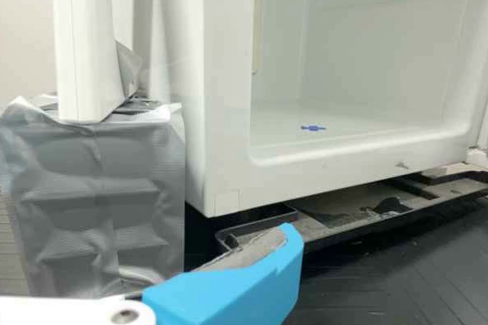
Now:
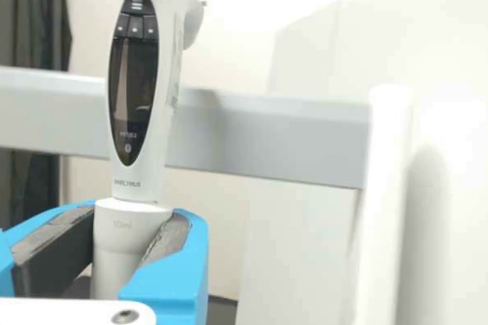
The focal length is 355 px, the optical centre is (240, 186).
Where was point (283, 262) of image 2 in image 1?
out of view
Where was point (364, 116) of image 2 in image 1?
out of view
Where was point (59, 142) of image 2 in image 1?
out of view
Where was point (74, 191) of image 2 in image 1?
out of view
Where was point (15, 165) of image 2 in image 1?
out of view
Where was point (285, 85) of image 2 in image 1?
out of view
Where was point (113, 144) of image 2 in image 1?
out of view
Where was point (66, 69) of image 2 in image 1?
out of view
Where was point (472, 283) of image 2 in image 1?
out of view
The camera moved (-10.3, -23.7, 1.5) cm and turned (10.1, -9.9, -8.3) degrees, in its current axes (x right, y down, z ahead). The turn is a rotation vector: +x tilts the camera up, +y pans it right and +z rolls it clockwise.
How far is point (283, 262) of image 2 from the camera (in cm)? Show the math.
In image 1: out of view, so can't triangulate
Estimated depth ≈ 39.4 cm
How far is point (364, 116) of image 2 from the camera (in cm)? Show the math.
In image 1: out of view, so can't triangulate
Estimated depth ≈ 20.7 cm
